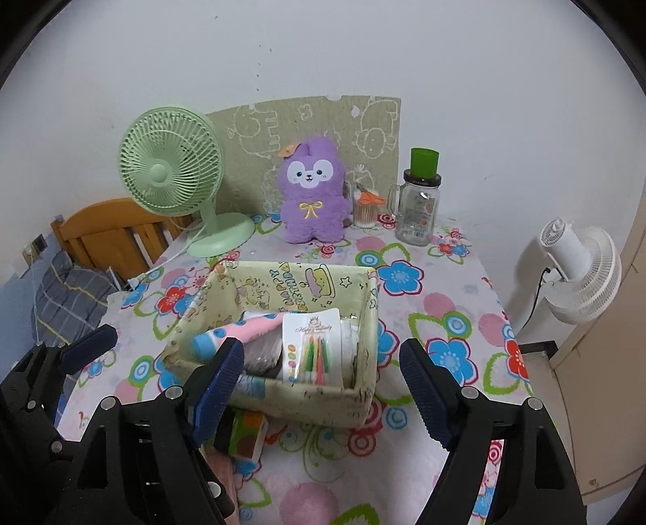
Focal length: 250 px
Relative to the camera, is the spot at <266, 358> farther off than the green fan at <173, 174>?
no

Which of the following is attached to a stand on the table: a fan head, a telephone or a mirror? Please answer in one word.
Fan

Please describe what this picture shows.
The picture shows a table with a floral cloth holding a patterned basket of assorted items, a green fan, a purple plush toy and a glass jar with a green lid, with a white fan to the right and dark gripper jaws in the foreground.

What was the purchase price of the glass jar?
The purchase price of the jar cannot be determined from the photograph.

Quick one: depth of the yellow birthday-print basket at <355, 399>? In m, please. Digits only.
0.166

